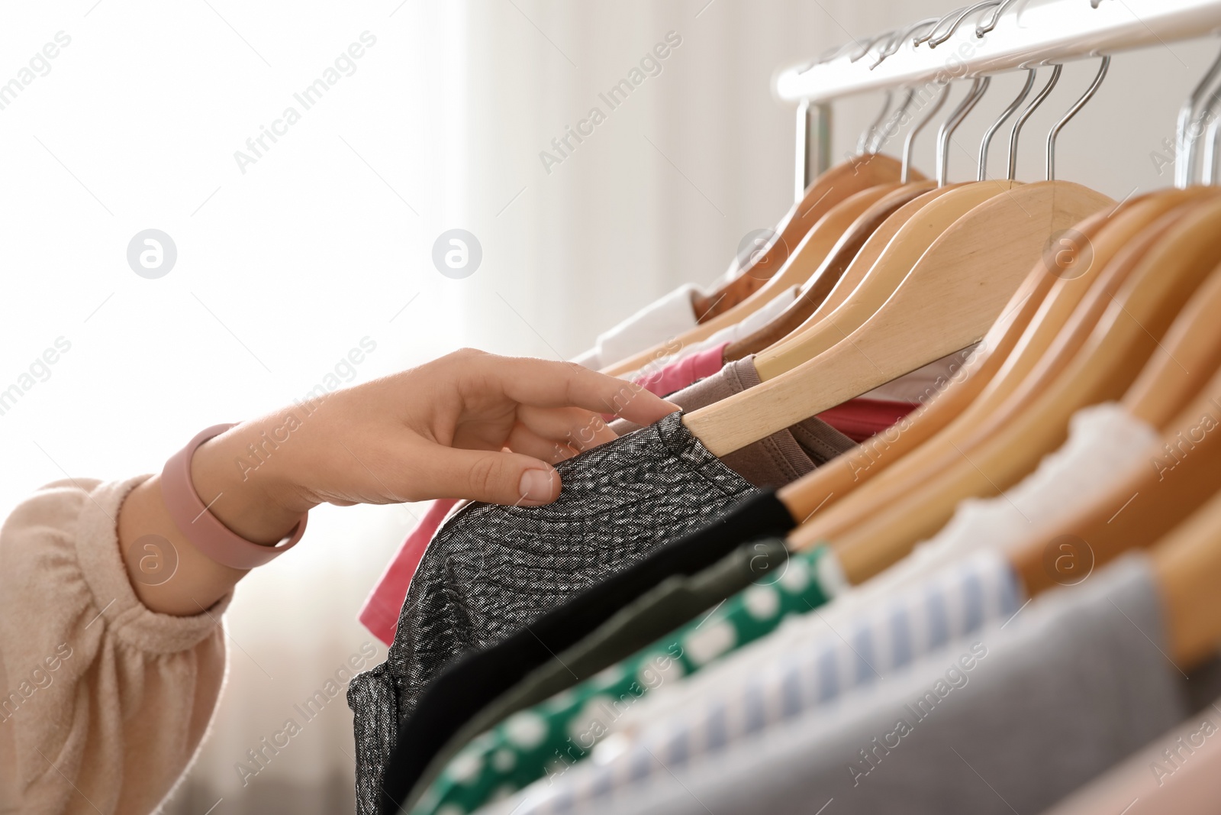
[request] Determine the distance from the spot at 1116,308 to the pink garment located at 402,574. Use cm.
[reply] Estimated: 34.2 centimetres.
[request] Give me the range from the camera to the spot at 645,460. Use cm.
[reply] About 46.7 centimetres from the camera.
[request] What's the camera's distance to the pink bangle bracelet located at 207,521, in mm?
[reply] About 549 millimetres.
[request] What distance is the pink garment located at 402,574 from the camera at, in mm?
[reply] Somewhere near 576 millimetres.
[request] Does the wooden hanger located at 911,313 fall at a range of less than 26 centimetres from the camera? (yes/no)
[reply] No.
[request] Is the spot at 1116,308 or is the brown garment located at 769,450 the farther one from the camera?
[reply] The brown garment located at 769,450, I'd say.
